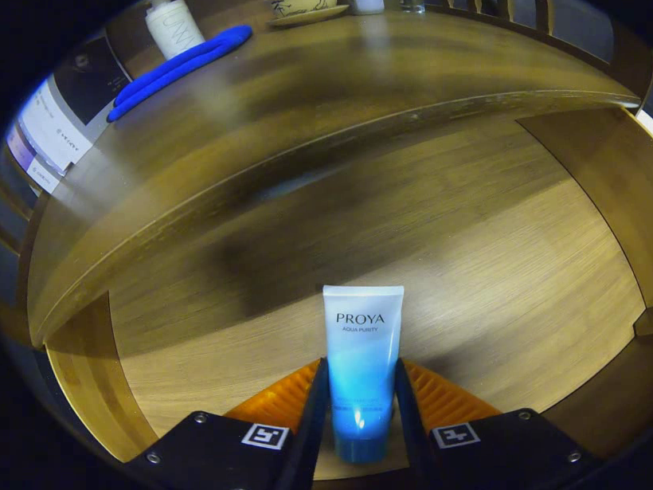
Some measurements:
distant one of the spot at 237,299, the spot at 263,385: The spot at 237,299.
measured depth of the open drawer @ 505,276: 5 in.
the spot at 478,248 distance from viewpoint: 5 in.
